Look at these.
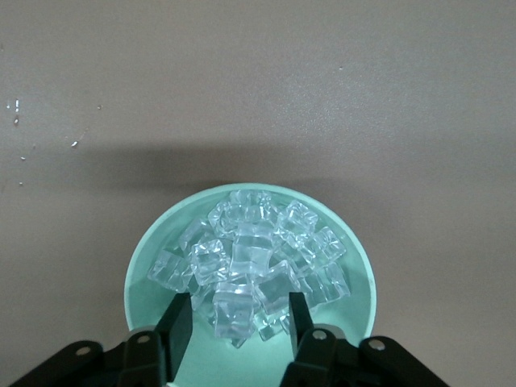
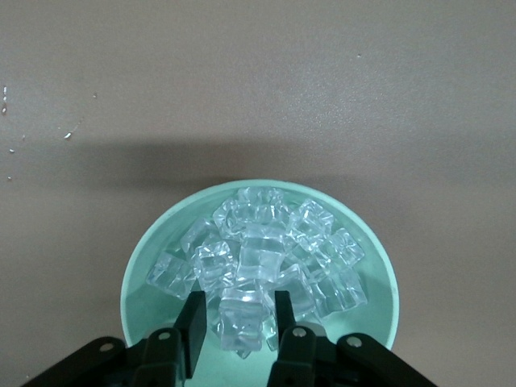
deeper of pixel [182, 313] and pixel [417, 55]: pixel [417, 55]
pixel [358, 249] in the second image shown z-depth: 15.8 centimeters
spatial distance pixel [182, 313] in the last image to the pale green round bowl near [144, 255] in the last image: 3.7 centimeters
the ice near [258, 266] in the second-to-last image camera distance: 18.0 centimeters
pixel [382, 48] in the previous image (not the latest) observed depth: 18.8 centimeters
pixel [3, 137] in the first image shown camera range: 20.3 centimeters
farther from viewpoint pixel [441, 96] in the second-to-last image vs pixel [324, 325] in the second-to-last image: pixel [441, 96] in the second-to-last image
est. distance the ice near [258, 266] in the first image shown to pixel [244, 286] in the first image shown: 1.5 centimeters
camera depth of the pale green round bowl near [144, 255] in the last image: 15.4 centimeters
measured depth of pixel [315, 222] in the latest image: 16.3 centimeters
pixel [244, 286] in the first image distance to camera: 18.2 centimeters
